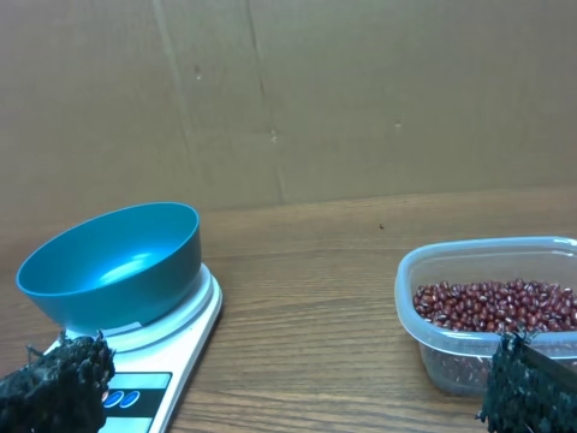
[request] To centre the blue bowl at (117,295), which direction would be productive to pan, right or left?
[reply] Left
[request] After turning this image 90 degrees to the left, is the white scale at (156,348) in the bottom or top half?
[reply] Bottom
